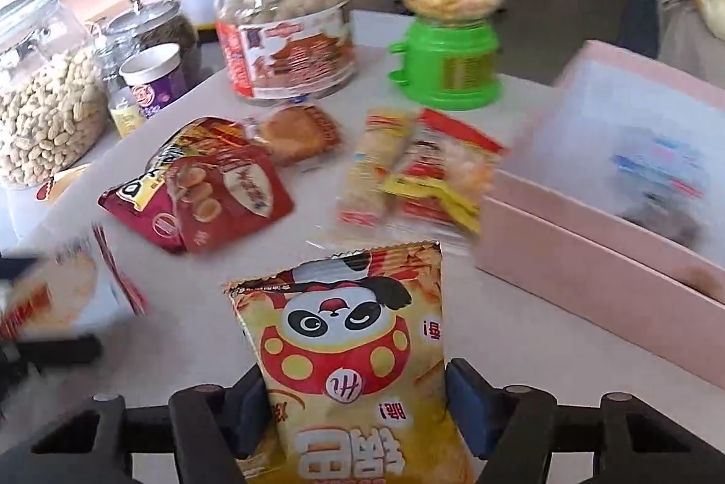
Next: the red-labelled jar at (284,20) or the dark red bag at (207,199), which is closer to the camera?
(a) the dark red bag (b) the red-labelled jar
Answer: (a) the dark red bag
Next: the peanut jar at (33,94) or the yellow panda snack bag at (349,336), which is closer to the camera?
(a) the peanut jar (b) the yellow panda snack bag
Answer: (b) the yellow panda snack bag
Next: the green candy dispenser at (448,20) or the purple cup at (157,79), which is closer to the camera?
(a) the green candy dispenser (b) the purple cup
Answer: (a) the green candy dispenser
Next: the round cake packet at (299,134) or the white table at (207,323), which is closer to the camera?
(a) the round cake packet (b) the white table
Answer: (b) the white table
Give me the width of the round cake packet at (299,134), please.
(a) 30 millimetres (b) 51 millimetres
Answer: (b) 51 millimetres
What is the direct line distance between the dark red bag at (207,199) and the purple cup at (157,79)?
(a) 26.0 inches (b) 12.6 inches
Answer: (b) 12.6 inches
